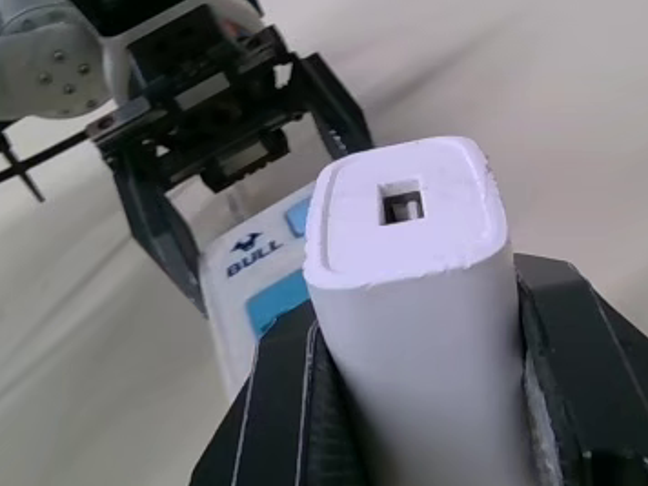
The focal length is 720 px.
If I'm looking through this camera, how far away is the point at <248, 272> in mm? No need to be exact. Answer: 207
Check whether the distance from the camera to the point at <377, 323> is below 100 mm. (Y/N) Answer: Y
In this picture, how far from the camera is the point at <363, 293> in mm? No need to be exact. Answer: 71
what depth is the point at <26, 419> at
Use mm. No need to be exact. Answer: 272
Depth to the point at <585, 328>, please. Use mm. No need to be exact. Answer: 70
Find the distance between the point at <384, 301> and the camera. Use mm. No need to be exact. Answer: 71
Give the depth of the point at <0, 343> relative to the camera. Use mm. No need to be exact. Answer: 325
